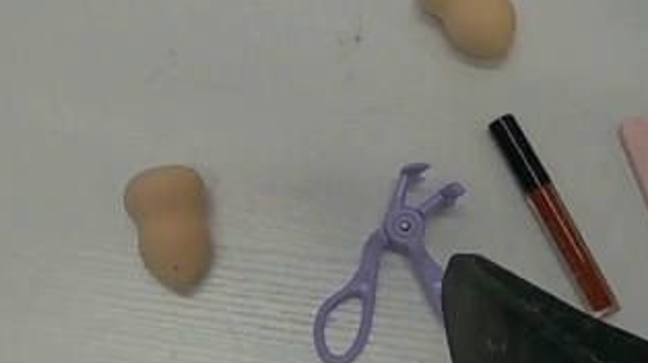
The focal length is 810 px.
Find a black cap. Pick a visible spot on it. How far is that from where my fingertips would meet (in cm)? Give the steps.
Where the fingertips would meet: at (203, 270), depth ≈ 14.9 cm
Black cap: at (516, 151), depth ≈ 38.3 cm
Ahead = object depth − fingertip depth = 38.3 − 14.9 = 23.4 cm
Right of the fingertips ≈ 14.1 cm
Down from the fingertips ≈ -3.0 cm
Total distance = √(ahead² + right² + down²) = √(23.4² + 14.1² + (-3.0)²) = 27.5 cm
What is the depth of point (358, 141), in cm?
39.8
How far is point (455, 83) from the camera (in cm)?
40.4
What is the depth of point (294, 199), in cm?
39.2
